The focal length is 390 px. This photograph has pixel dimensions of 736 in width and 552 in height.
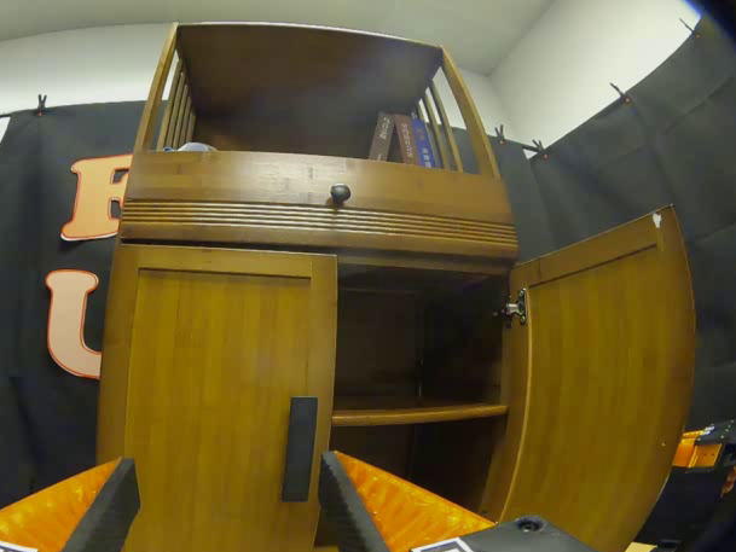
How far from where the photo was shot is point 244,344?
1.429ft

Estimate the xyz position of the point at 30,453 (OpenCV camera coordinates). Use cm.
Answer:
(-85.4, 57.2, 63.9)

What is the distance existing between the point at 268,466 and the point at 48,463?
0.786m

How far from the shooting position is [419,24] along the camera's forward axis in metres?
2.059

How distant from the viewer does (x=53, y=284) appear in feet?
2.454

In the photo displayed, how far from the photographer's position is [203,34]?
2.087ft

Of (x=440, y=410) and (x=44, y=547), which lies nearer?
(x=44, y=547)

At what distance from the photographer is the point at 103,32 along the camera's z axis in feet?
5.353

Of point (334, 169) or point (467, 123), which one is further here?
point (467, 123)

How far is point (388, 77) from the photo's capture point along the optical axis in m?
0.838

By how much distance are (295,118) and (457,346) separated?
0.735 m

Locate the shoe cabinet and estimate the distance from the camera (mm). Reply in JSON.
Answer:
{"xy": [303, 304], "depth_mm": 471}

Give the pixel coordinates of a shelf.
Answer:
(418, 408)

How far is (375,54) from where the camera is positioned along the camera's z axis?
2.521ft

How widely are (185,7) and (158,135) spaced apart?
2.127m

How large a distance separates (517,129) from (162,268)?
245.5 cm

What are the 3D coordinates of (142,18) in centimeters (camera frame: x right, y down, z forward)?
(-124.9, -199.9, 170.1)

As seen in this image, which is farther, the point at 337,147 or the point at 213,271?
the point at 337,147

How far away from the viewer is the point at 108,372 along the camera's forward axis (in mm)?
365
